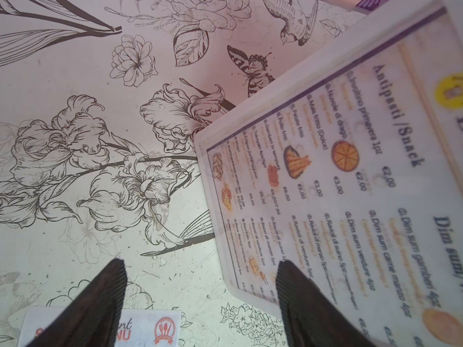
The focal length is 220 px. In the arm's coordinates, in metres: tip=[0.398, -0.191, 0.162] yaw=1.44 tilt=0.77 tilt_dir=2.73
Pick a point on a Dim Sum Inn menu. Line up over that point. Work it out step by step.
Dim Sum Inn menu: at (352, 181)
Going straight down, the gripper lands at: (166, 235)
Error right in the image: about 0.084 m
Error up in the image: about 0.038 m
Image right, in the arm's axes = (cos(yaw), sin(yaw)) = (cos(1.44), sin(1.44)) = (0.130, 0.991)
Image up, in the arm's axes = (-sin(yaw), cos(yaw)) = (-0.991, 0.130)
Move = error right * image right + error up * image up = 0.084 * (0.130, 0.991) + 0.038 * (-0.991, 0.130) = (-0.027, 0.088) m
Target = tip + move = (0.398, -0.191) + (-0.027, 0.088) = (0.371, -0.103) m
Distance to move = sqrt((-0.027)^2 + 0.088^2) = 0.092 m
Already lined up (within 0.02 m)? 0.092 >= 0.02, so no
